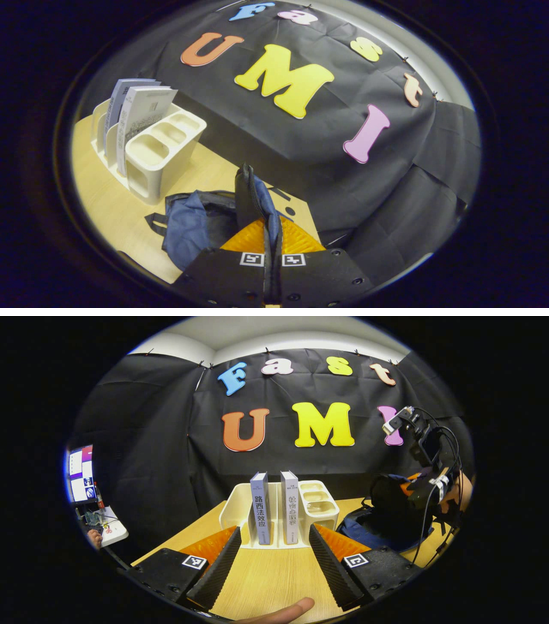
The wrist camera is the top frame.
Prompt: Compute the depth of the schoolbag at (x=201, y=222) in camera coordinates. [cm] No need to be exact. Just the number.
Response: 28

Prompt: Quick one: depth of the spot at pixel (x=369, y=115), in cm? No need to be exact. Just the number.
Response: 49

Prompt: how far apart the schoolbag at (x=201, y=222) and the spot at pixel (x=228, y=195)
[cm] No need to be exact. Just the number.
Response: 15

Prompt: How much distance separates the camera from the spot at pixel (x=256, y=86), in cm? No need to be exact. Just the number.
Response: 51

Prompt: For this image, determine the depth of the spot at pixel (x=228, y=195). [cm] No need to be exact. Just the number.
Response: 42

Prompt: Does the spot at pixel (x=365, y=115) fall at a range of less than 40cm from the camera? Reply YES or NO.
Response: NO

